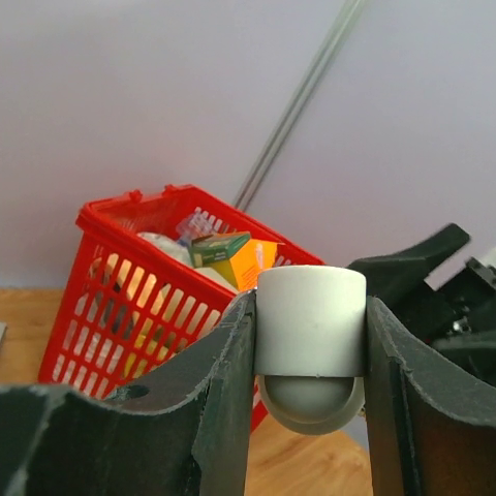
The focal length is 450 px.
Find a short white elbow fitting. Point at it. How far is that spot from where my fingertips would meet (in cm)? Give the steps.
Where the fingertips would meet: at (311, 304), depth ≈ 14.9 cm
Short white elbow fitting: at (309, 361), depth ≈ 12.3 cm
Forward = object depth − fingertip depth = 12.3 − 14.9 = -2.6 cm
Right of the fingertips ≈ 0.0 cm
Down from the fingertips ≈ 1.2 cm
Straight-line distance = √(forward² + right² + down²) = √((-2.6)² + 0.0² + 1.2²) = 2.9 cm
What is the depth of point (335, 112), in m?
0.99
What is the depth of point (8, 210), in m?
0.65
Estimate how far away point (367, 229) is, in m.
0.94
